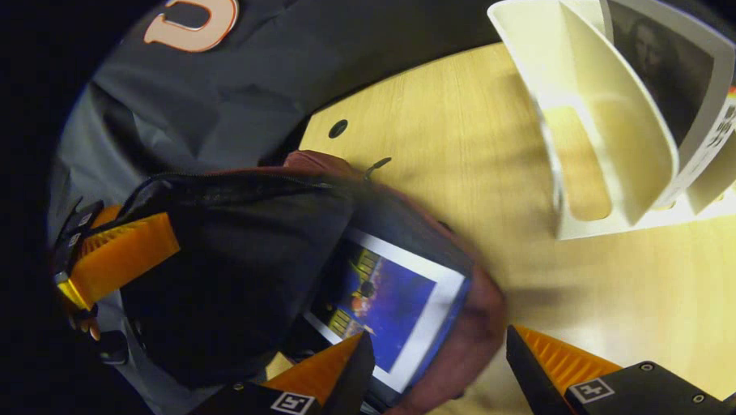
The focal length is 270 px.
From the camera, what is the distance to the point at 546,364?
73mm

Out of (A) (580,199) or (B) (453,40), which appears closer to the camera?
(A) (580,199)

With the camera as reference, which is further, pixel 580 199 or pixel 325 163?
pixel 325 163

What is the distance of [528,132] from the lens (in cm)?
27.8

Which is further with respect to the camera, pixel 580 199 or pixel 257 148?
pixel 257 148

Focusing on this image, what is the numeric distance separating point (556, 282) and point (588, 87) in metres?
0.286

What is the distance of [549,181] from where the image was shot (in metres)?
0.238

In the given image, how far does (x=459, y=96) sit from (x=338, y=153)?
259mm

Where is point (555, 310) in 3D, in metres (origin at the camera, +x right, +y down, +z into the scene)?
(0.177, 0.113, 0.183)

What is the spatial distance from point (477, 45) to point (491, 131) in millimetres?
266

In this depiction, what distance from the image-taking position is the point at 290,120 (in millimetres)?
667

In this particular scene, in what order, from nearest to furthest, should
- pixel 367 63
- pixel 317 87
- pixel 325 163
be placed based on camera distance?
pixel 325 163, pixel 367 63, pixel 317 87

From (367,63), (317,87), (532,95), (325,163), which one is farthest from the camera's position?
(317,87)

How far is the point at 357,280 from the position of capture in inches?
12.05

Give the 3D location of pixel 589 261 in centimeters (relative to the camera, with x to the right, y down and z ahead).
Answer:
(21.2, 5.7, 17.9)

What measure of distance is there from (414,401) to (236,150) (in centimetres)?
72.6

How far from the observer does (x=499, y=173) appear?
0.284 meters

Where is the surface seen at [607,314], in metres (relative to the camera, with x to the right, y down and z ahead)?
(0.219, 0.113, 0.145)

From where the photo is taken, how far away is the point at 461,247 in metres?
0.234

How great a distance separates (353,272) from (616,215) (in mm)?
312

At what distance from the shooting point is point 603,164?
19.4cm

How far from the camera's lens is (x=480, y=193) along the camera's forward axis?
0.290 m

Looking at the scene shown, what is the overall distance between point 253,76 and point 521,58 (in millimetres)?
546
